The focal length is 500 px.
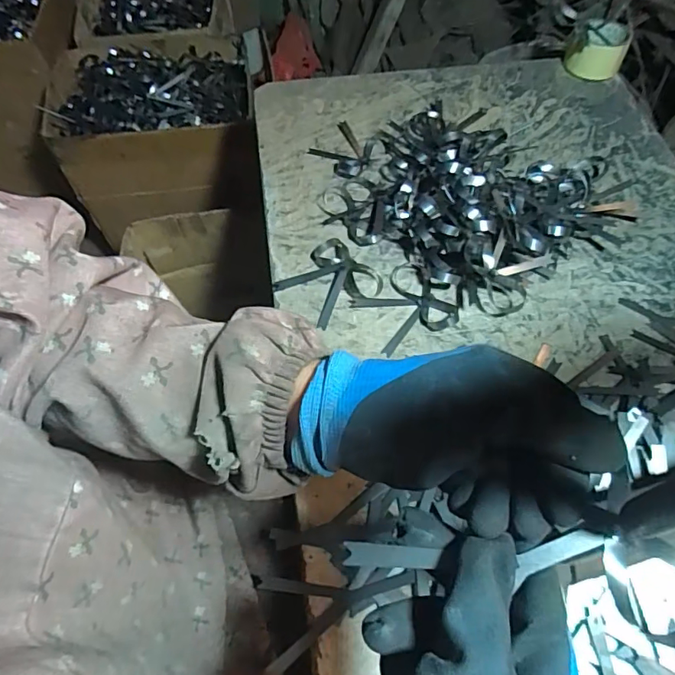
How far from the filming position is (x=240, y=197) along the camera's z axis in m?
1.036

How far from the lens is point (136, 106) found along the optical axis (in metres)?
0.997

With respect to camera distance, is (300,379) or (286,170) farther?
(286,170)

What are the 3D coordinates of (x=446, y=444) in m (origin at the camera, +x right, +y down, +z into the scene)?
(0.046, 0.045, 0.210)

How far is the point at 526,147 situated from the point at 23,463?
2.125 feet

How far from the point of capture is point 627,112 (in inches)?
26.89

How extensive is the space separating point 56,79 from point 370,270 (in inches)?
37.54

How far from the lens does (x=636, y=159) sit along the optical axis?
2.094 ft

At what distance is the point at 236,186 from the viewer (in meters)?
1.020

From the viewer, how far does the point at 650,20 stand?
127.8 cm

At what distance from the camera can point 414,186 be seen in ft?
1.878

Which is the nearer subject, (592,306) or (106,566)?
(106,566)

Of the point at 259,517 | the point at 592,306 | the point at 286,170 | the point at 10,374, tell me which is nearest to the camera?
the point at 10,374

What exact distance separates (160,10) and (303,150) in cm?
79.4

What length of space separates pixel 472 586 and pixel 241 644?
28.2cm

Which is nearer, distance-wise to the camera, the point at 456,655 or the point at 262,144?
the point at 456,655

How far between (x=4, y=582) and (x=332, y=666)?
0.812ft

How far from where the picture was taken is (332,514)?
0.435m

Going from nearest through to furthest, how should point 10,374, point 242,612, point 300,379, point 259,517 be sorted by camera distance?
point 300,379 → point 10,374 → point 242,612 → point 259,517

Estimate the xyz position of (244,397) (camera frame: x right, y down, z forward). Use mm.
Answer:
(-43, 28, 238)

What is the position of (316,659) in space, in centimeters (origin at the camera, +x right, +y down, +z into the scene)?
(-1.5, 24.4, 38.2)

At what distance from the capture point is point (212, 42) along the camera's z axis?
1.074 m

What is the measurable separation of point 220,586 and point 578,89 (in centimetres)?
77.9
